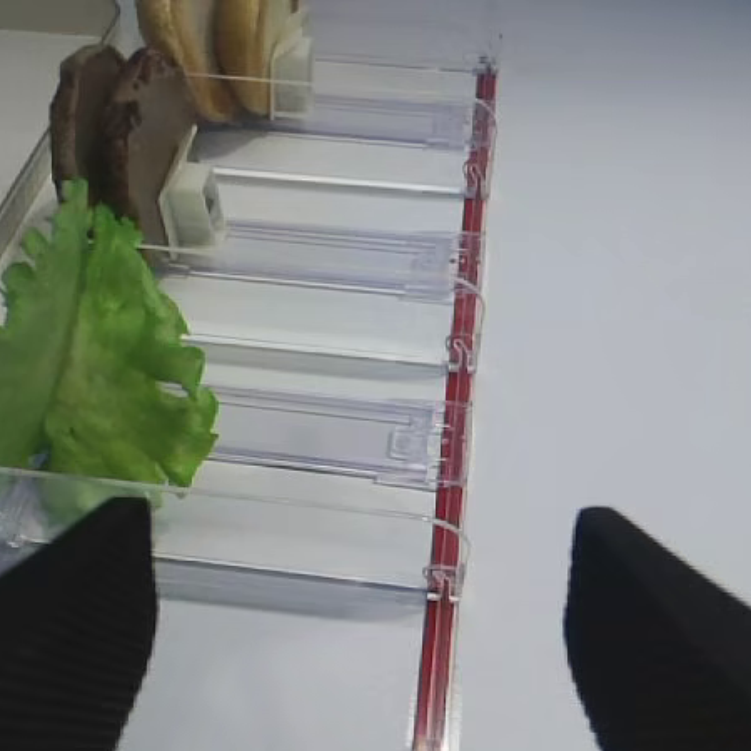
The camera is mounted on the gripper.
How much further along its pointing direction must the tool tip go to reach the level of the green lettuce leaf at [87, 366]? 16.1 centimeters
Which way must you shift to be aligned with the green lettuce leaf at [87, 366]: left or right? left
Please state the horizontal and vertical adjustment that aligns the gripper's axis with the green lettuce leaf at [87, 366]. 9.8 centimeters left, 3.4 centimeters down
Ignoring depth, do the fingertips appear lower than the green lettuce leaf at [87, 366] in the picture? yes
